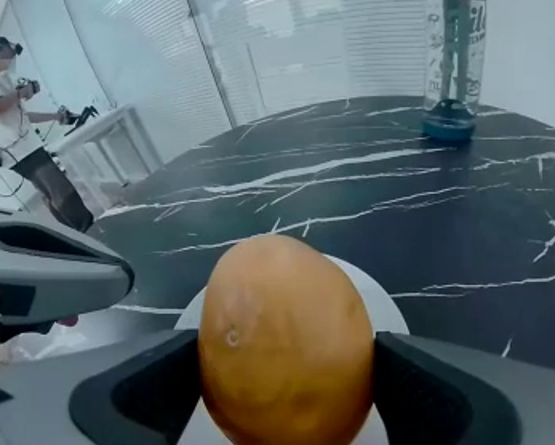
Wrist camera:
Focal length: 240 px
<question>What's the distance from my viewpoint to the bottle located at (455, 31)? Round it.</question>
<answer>about 17cm</answer>
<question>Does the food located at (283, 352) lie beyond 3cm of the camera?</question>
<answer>yes</answer>
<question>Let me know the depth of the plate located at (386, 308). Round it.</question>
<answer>about 13cm</answer>
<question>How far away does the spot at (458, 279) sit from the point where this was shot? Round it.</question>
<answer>about 14cm</answer>
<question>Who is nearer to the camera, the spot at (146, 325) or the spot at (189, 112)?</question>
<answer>the spot at (146, 325)</answer>
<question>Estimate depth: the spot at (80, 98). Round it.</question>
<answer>about 176cm</answer>
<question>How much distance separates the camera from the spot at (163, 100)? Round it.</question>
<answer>about 145cm</answer>
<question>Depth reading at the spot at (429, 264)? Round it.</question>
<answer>about 16cm</answer>
